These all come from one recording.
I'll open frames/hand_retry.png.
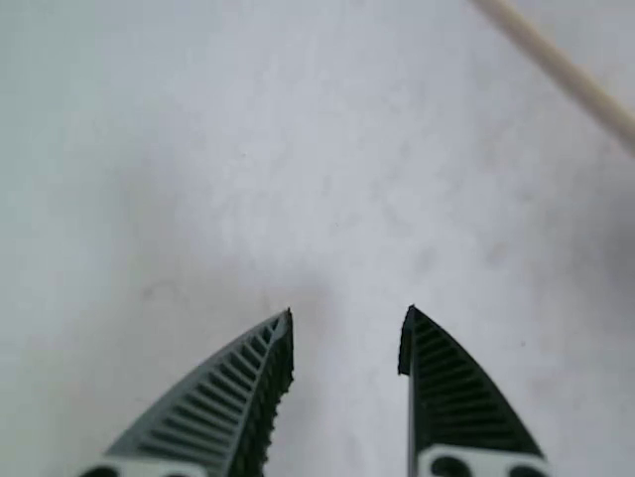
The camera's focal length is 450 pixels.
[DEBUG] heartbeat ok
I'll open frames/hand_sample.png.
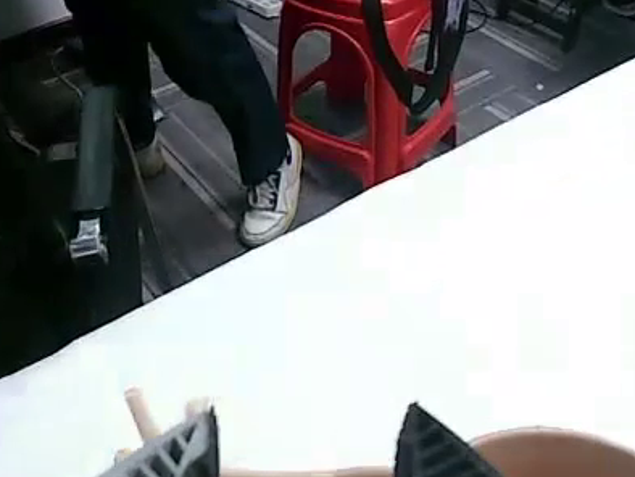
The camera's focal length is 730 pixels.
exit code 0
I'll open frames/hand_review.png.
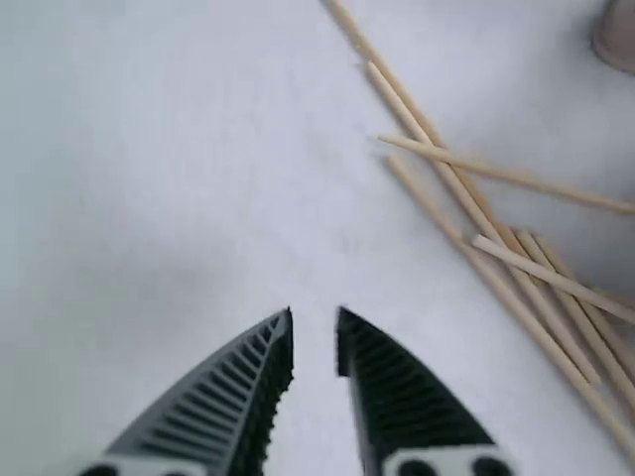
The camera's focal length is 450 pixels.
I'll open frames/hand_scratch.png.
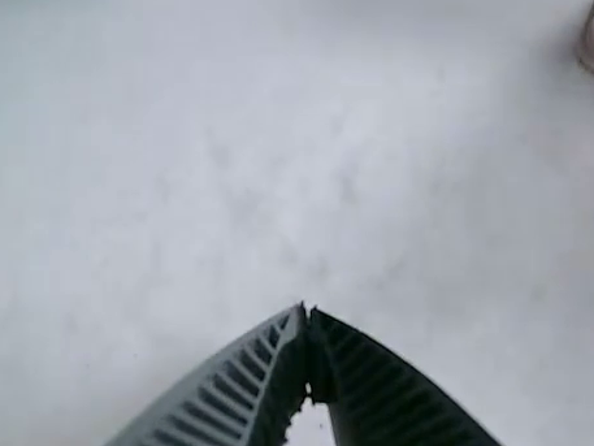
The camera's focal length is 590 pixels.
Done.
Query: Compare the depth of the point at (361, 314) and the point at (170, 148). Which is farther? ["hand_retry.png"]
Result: point at (170, 148)
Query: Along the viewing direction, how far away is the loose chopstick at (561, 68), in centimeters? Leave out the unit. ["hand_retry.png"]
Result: 18.3
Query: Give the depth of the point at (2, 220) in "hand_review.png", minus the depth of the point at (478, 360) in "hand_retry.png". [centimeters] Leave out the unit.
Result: 9.4
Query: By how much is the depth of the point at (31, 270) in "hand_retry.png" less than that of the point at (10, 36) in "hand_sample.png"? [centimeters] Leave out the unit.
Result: 155.2
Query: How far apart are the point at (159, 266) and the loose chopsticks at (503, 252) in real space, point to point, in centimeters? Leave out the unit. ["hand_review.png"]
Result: 17.3
